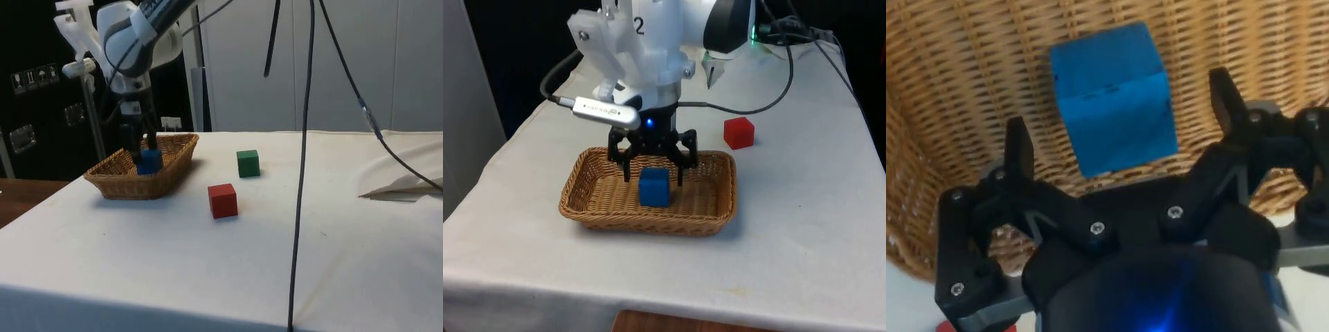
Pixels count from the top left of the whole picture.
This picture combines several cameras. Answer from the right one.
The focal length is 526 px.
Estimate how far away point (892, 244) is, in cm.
29.7
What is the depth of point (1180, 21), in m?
0.274
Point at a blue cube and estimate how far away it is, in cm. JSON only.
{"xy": [1115, 98], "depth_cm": 24.2}
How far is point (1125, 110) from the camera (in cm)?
24.5
